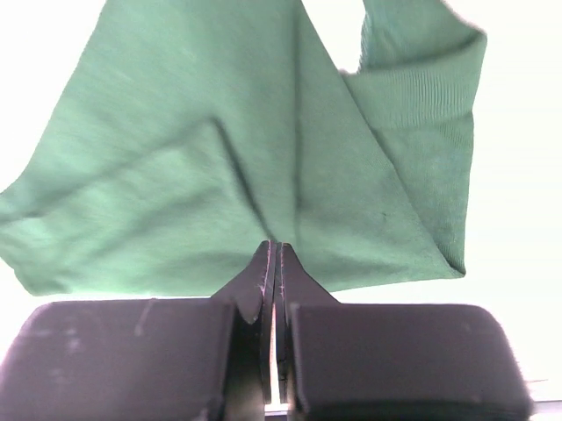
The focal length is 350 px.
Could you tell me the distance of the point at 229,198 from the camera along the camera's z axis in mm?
197

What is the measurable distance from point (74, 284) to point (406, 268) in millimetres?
228

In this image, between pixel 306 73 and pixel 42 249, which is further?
pixel 42 249

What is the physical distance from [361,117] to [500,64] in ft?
0.19

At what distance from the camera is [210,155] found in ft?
0.62

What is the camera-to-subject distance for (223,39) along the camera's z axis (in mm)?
164

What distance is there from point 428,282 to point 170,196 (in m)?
0.16

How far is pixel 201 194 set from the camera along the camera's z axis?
20.0 cm

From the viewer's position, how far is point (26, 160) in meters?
0.22

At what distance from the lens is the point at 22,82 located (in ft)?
0.65

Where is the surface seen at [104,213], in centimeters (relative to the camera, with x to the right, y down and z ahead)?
(-11.6, 0.2, 22.3)

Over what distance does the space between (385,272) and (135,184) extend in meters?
0.15

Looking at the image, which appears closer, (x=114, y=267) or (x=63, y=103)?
(x=63, y=103)

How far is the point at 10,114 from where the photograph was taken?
0.686 feet

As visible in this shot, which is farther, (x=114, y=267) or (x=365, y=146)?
(x=114, y=267)

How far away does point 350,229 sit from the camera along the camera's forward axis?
7.02 inches

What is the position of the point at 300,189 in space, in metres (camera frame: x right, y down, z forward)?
(0.010, -0.011, 0.180)

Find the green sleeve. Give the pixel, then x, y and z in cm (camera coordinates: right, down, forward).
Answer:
(219,158), at (-3.4, -2.8, 18.9)
